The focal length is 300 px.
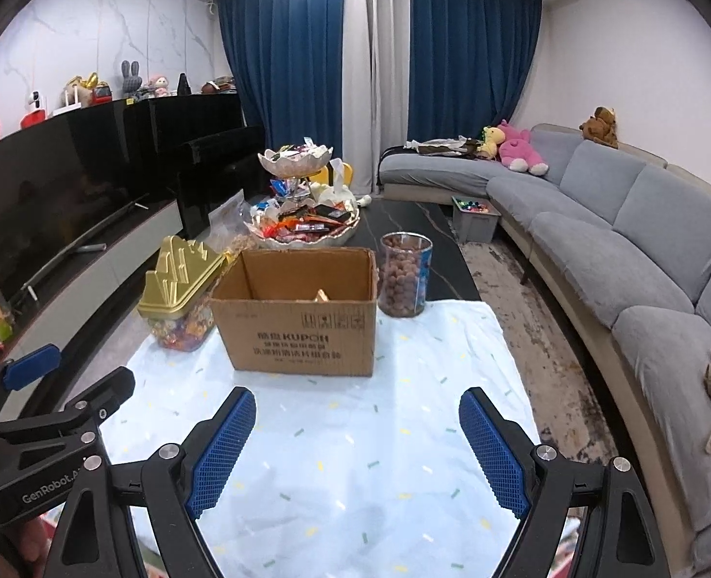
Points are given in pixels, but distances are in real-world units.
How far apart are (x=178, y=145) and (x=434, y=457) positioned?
195.7cm

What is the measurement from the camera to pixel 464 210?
169.2 cm

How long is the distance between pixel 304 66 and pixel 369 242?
2259 mm

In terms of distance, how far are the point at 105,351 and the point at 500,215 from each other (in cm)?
228.7

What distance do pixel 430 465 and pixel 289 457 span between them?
0.184m

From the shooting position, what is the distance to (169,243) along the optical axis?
47.7 centimetres

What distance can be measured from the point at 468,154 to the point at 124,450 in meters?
2.521

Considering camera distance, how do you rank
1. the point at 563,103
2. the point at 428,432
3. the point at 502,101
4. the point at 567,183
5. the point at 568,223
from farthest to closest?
the point at 502,101
the point at 563,103
the point at 567,183
the point at 568,223
the point at 428,432

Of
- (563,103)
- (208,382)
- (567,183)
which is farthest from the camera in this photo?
(563,103)

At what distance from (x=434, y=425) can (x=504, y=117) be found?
289.3 centimetres

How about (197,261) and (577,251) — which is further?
(577,251)

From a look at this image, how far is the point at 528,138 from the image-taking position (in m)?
2.129

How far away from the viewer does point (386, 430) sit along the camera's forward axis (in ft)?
1.232

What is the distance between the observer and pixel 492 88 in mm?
2075

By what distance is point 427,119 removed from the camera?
7.742 feet

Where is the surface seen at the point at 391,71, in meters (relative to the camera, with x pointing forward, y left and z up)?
(2.145, -0.310, 1.944)

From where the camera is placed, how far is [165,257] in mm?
470

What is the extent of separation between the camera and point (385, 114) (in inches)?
93.74

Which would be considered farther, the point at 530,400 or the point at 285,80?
the point at 285,80

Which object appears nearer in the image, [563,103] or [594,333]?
[594,333]

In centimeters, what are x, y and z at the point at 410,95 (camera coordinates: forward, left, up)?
(225.7, -48.2, 174.7)

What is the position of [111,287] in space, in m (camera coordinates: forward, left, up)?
(1.112, 1.194, 0.029)

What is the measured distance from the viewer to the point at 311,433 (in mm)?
374
